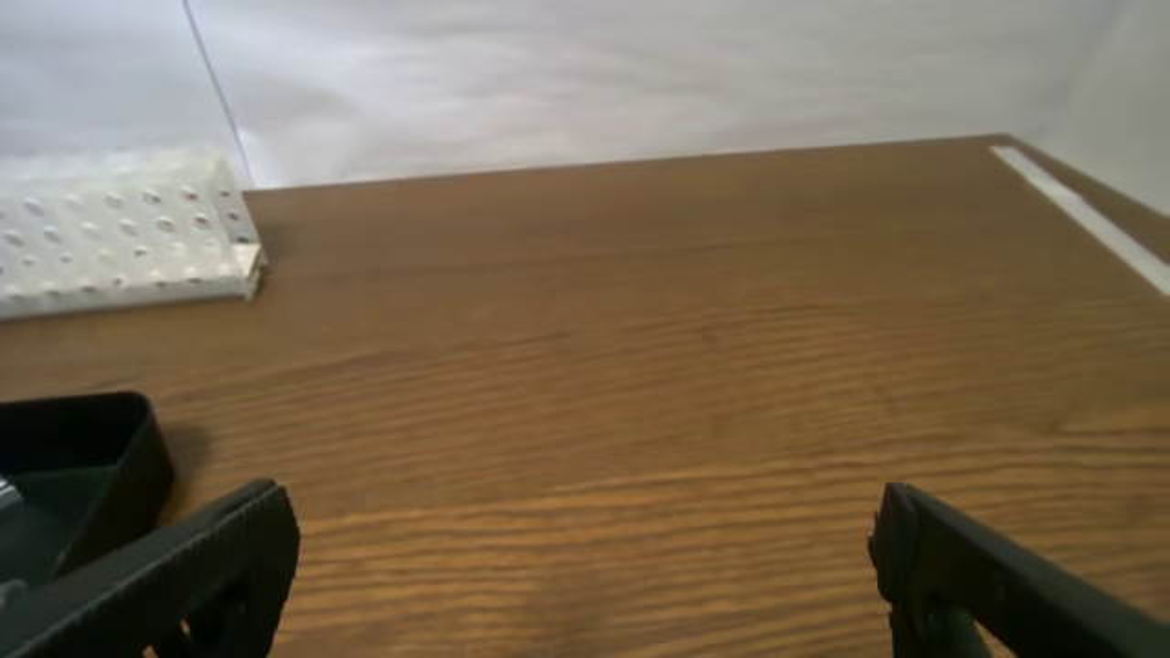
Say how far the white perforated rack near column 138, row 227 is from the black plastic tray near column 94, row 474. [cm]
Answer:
Close to 16.5 cm.
